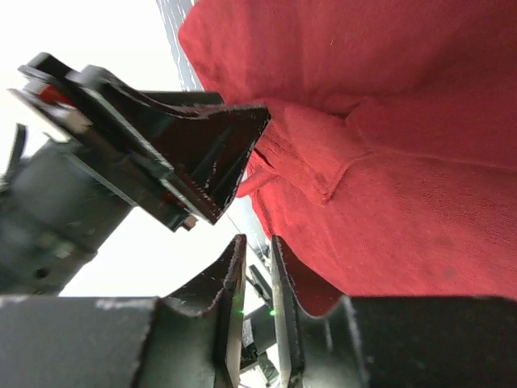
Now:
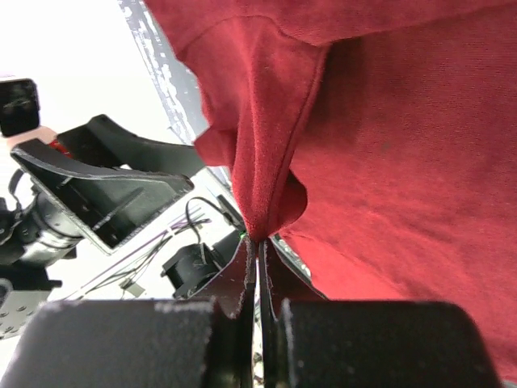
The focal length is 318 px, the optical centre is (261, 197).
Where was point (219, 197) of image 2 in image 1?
[251, 267]
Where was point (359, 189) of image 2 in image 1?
hidden
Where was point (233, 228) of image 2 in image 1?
[263, 302]
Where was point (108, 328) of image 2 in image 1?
on the gripper
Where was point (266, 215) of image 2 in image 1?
moved
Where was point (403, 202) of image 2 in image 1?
hidden
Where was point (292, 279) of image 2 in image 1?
on the gripper
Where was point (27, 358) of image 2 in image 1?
on the gripper
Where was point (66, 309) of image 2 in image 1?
on the gripper
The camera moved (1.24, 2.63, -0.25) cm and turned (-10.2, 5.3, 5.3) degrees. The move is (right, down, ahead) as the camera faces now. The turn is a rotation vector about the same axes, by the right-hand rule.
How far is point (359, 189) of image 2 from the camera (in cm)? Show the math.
Same point in image 1: hidden, so can't triangulate
Estimated depth ≈ 20.3 cm
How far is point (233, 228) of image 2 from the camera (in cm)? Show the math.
Same point in image 1: (263, 302)
Lens distortion: small
Corrected for the turn = (263, 302) rotated by (10.2, -5.3, -5.3) degrees = (241, 243)
Shift in y = 243 - 228 = 15 px
Pixels from centre = 243 - 197 = 46 px
Depth = (focal length · move down - pixels from centre · move ahead) / shift = (318 · 2.63 - 46 · (-0.25)) / 15 = (836.34 - (-11.5)) / 15 = 847.84 / 15 = 56.5 cm
